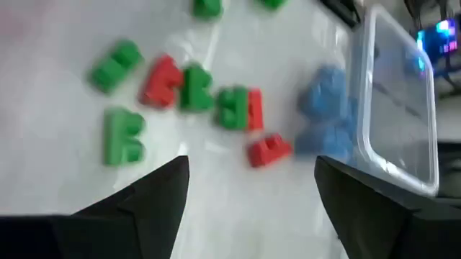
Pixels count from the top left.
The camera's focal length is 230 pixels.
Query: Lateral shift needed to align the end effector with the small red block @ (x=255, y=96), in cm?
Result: Right by 3.0 cm
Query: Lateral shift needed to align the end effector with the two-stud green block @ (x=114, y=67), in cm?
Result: Left by 13.5 cm
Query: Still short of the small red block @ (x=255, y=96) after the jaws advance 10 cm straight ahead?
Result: Yep
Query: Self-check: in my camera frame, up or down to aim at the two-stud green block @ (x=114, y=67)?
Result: Up
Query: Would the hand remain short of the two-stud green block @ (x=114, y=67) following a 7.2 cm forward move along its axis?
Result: Yep
